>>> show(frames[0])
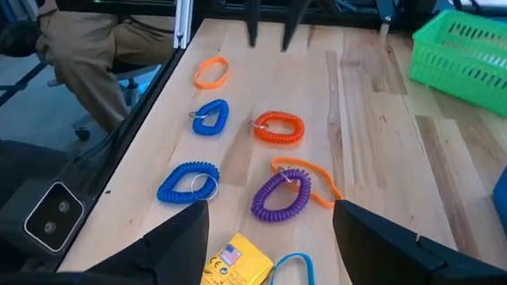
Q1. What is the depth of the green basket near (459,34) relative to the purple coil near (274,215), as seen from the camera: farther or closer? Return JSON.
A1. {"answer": "farther"}

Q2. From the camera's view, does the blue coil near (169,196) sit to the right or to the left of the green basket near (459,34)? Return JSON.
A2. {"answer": "left"}

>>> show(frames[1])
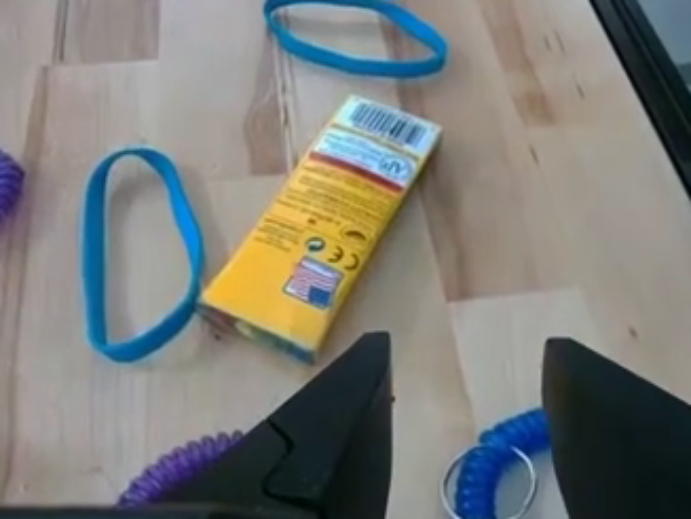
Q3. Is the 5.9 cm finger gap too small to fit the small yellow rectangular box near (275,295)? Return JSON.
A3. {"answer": false}

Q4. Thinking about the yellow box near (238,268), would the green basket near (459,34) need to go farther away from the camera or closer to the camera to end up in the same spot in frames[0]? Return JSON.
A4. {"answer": "closer"}

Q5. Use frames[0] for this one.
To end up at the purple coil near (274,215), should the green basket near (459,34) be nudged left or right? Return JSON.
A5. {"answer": "left"}

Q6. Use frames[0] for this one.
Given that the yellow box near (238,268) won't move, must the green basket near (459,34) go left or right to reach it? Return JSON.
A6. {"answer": "left"}

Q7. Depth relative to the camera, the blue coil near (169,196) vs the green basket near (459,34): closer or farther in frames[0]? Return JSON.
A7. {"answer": "closer"}

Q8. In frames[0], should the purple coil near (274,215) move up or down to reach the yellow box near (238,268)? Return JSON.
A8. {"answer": "down"}

